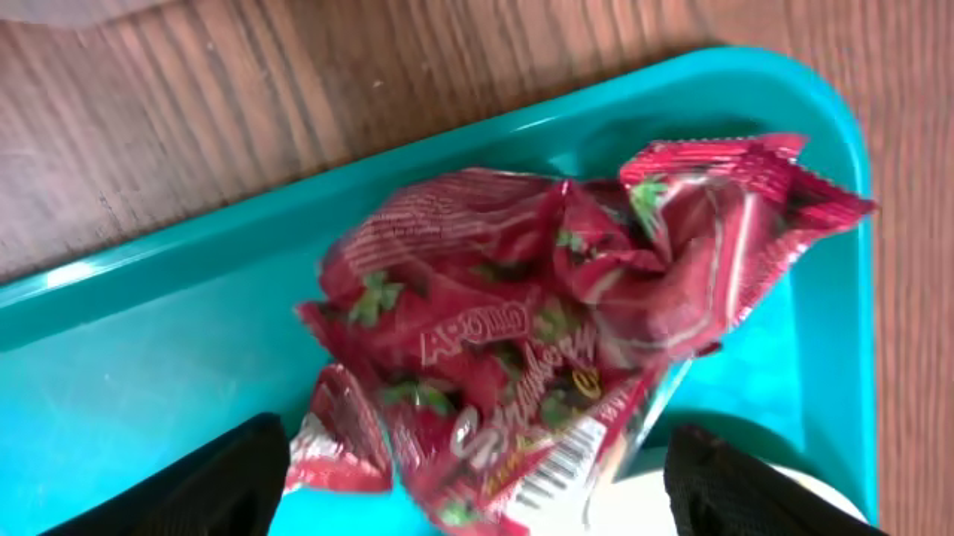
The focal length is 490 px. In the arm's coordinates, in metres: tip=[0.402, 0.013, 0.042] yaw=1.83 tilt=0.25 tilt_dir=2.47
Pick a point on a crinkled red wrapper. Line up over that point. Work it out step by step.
Crinkled red wrapper: pixel (525, 289)
Spot straight below the gripper: (474, 440)
Gap right in the image ≈ 0.014 m
Gap up in the image ≈ 0.025 m
Image right, in the arm's axes = (cos(yaw), sin(yaw)) = (cos(1.83), sin(1.83)) = (-0.256, 0.967)
Image up, in the arm's axes = (-sin(yaw), cos(yaw)) = (-0.967, -0.256)
Move = gap right × image right + gap up × image up = 0.014 × (-0.256, 0.967) + 0.025 × (-0.967, -0.256) = (-0.028, 0.007) m
Goal = tip + move = (0.402, 0.013) + (-0.028, 0.007) = (0.374, 0.020) m
Length of the move = √((-0.028)² + 0.007²) = 0.029 m
Lined up before moving (within 0.02 m)? 0.029 ≥ 0.02, so no
